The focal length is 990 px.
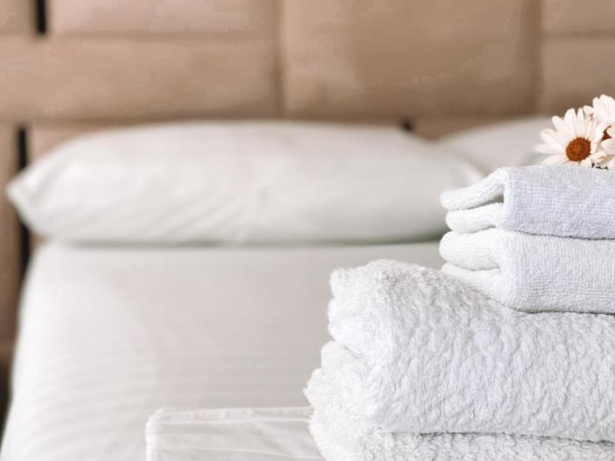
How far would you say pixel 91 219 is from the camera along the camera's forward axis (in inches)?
54.7

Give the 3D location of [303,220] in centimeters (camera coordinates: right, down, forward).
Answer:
(-1, -1, 136)

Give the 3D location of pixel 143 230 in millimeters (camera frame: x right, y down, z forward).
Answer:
(-224, 0, 1380)

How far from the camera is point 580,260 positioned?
52 centimetres

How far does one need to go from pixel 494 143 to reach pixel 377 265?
845 mm

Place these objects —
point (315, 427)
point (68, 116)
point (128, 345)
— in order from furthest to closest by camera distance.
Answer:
point (68, 116) > point (128, 345) > point (315, 427)

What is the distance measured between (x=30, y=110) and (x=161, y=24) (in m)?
0.25

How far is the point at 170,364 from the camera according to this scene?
2.98 feet

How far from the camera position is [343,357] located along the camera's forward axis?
0.58 metres

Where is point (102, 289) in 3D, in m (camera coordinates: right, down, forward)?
(-0.24, 0.07, 1.18)

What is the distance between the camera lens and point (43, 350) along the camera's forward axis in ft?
3.31

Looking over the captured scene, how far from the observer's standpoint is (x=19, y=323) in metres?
1.51

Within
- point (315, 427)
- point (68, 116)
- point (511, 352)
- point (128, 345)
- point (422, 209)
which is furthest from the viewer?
point (68, 116)

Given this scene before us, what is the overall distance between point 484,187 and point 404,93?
44.5 inches

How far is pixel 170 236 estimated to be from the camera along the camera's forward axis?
138cm

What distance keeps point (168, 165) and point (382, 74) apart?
0.46 metres

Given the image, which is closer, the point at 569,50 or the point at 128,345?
the point at 128,345

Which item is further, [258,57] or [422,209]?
[258,57]

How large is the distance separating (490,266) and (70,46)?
47.7 inches

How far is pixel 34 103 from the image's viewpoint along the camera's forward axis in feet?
5.34

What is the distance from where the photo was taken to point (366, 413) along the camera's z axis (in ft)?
1.67

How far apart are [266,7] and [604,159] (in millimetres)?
1143

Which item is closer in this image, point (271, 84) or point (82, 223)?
point (82, 223)
